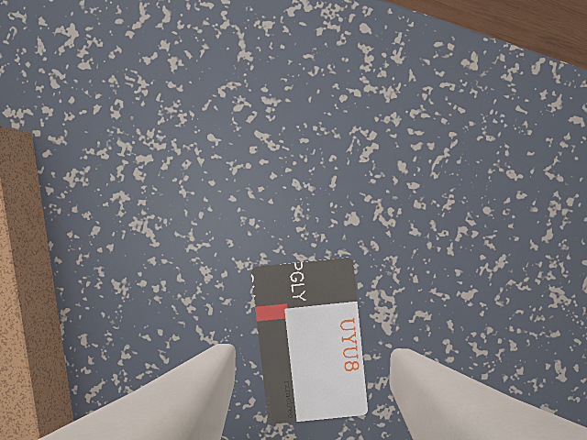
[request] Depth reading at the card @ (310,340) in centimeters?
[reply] 23.0
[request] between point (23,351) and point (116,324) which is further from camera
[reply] point (116,324)
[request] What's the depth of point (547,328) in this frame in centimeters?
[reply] 22.9
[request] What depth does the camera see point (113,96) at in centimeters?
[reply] 22.4
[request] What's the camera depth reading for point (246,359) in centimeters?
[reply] 23.2
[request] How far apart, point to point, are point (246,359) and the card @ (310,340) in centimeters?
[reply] 3.6
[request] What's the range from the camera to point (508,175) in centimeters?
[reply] 22.4
